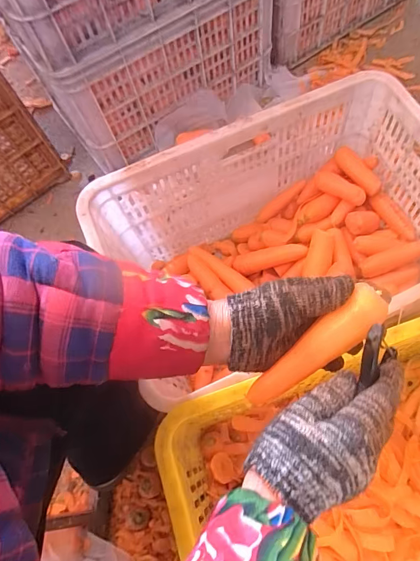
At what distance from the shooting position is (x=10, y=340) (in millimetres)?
261

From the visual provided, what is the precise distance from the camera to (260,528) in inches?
8.16

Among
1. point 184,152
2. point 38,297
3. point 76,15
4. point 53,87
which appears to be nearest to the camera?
point 38,297

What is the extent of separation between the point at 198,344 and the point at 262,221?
0.531m

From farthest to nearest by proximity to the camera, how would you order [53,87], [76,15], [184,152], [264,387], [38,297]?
[53,87] > [76,15] > [184,152] > [264,387] > [38,297]

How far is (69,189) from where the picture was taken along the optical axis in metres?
0.959

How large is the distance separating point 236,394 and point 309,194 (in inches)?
18.20

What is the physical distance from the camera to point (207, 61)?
85.2 centimetres

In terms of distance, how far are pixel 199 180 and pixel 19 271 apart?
0.424 metres

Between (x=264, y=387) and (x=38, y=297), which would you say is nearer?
(x=38, y=297)

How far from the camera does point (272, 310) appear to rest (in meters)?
0.282

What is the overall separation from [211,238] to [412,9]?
3.038ft

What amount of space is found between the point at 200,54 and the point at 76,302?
75.5 centimetres

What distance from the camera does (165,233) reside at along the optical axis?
72.3 cm

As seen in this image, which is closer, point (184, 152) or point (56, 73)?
point (184, 152)

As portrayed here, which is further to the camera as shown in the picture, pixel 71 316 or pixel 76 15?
pixel 76 15

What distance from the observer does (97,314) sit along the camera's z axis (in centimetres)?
26.9

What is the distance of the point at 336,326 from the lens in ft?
0.937

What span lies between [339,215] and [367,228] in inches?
2.31

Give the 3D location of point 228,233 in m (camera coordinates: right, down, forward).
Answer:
(0.046, -0.099, 0.813)

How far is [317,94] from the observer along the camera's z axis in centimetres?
58.5

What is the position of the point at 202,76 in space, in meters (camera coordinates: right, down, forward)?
(-0.011, -0.463, 0.878)

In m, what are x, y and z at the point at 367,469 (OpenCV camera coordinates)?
(0.105, 0.126, 0.227)
